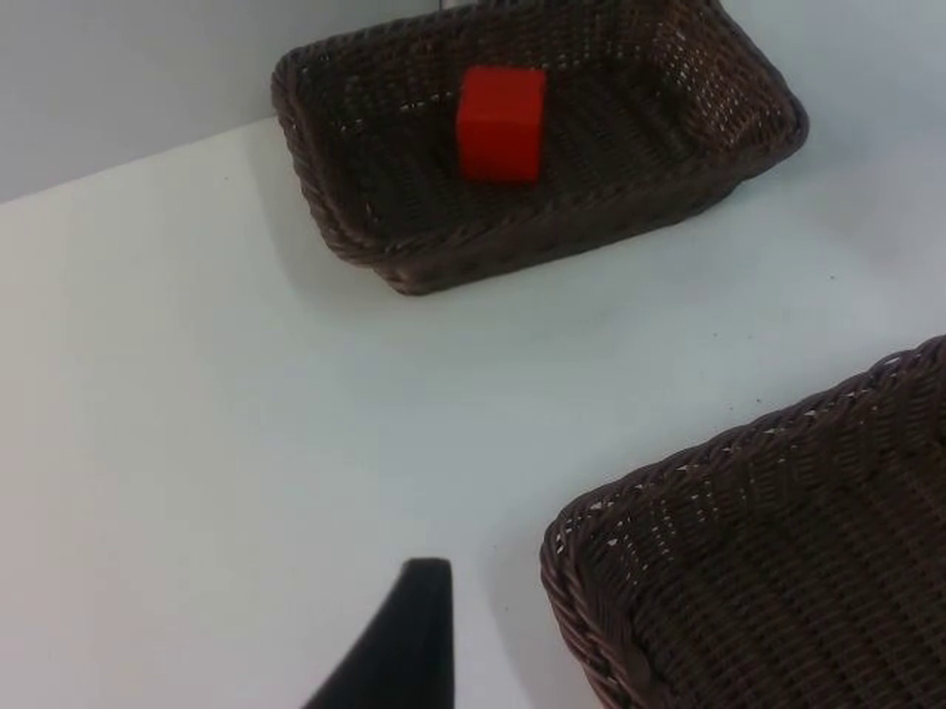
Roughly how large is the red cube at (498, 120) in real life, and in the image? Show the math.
Real size ~ 6.9 cm
Edge pixels: (495, 182), (502, 67)
Size in pixels = sqrt((502 - 495)**2 + (182 - 67)**2) = 115 px
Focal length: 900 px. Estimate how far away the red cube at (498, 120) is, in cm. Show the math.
Depth = focal length * real size / size in pixels = 900 * 6.9 / 115 = 54.0 cm
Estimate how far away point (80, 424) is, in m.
0.51
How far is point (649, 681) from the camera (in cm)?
40.9
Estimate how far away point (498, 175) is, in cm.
57.2
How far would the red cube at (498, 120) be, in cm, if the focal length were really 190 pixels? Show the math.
Depth = focal length * real size / size in pixels = 190 * 6.9 / 115 = 11.4 cm
